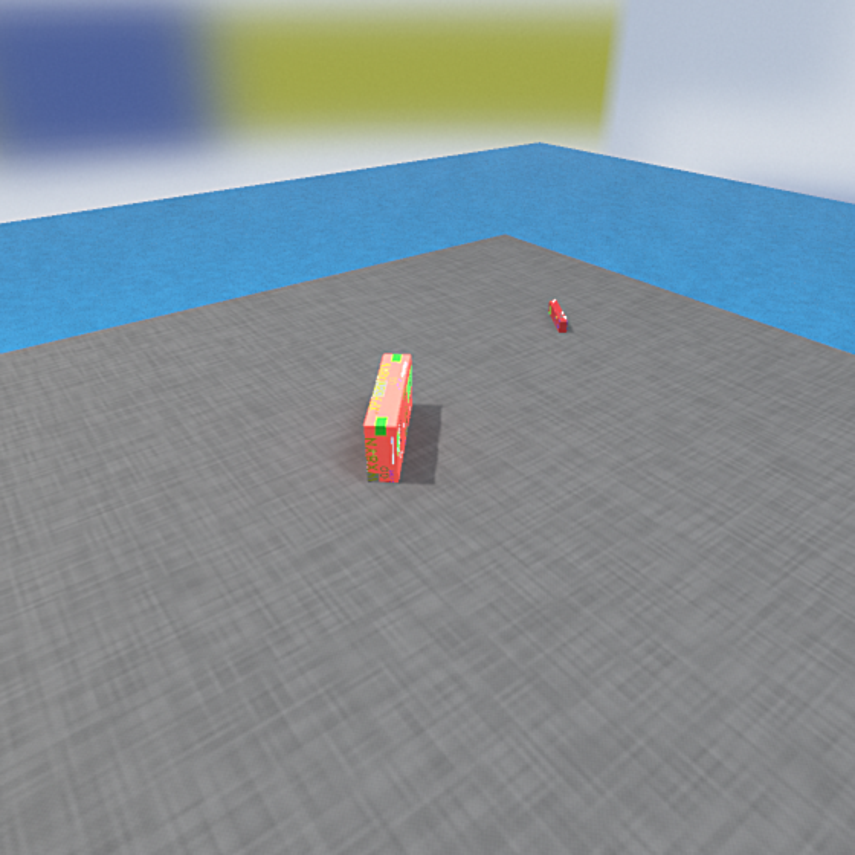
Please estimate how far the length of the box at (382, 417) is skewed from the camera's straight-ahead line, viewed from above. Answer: 4°
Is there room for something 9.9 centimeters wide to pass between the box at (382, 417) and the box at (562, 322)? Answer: yes
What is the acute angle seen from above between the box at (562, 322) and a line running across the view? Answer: 88°
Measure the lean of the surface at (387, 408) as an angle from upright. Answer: 90°
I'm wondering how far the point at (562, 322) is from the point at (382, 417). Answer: 28.5 centimeters
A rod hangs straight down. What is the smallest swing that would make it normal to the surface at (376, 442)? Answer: 90°
